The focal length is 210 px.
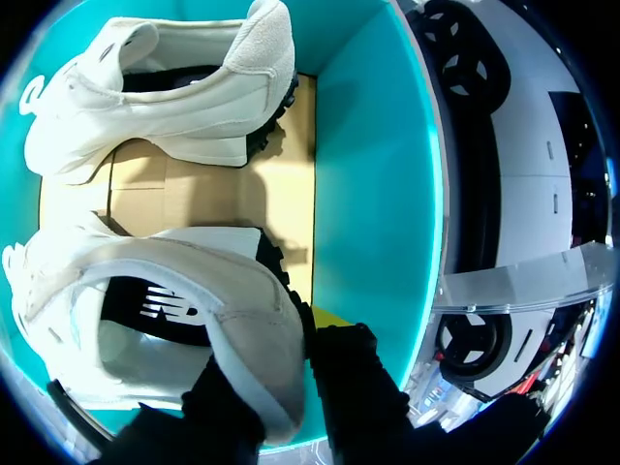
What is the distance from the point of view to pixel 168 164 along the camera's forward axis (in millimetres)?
150

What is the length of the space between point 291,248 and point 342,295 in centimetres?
7.0

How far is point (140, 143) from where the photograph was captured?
0.14 metres

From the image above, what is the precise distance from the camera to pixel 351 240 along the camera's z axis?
142 mm

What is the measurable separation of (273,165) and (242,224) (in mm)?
62

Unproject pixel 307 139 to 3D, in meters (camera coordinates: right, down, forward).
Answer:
(0.004, -0.094, 0.195)

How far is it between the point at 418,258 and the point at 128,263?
13.1cm

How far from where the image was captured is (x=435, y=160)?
0.258 feet

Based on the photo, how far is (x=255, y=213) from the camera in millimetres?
183

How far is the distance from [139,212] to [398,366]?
231 mm

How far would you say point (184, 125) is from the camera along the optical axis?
0.10 m

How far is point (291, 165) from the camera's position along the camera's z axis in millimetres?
191

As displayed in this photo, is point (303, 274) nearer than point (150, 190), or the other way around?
point (150, 190)

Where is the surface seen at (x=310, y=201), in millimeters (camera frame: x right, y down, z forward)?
(7, -30, 201)

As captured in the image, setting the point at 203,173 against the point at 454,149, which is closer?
the point at 203,173

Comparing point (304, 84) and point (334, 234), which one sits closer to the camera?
point (334, 234)

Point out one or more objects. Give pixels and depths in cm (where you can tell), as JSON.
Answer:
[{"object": "shoe", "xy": [173, 291]}, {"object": "shoebox", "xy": [373, 194], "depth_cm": 11.8}]

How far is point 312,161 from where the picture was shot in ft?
0.65
